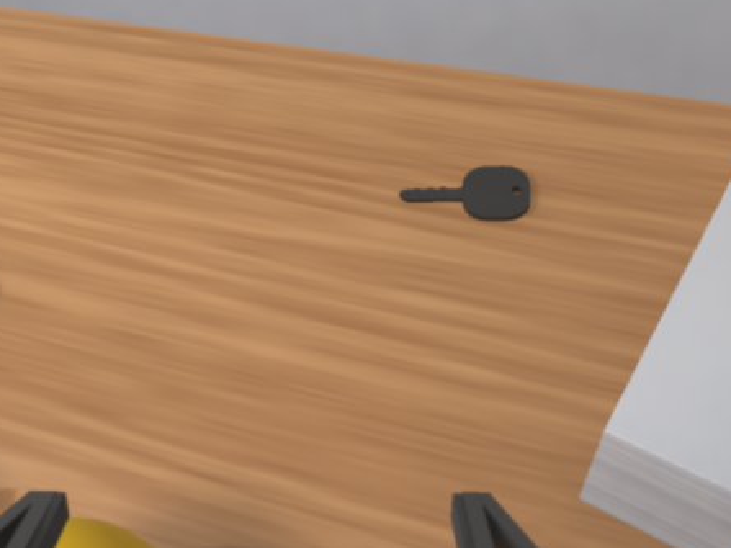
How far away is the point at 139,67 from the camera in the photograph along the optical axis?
402mm

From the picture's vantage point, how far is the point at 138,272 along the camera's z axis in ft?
1.074

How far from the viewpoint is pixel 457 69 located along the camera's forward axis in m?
0.381

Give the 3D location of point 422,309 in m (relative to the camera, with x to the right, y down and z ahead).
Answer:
(0.021, 0.014, 0.305)

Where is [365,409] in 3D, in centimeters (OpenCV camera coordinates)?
(0.0, 4.8, 28.3)

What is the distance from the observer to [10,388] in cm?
30.0

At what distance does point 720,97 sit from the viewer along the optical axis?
25.60 inches

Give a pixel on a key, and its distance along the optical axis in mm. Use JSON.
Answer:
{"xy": [483, 193], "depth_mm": 332}

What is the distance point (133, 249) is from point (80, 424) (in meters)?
0.080

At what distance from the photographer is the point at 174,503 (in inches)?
10.56

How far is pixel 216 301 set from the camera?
316 mm

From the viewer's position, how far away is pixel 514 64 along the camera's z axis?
0.685 m
